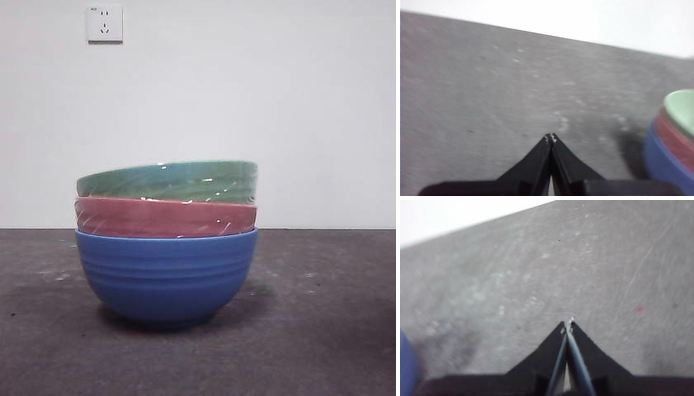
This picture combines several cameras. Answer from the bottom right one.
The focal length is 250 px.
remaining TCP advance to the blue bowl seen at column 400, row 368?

8.0 centimeters

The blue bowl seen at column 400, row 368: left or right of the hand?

left

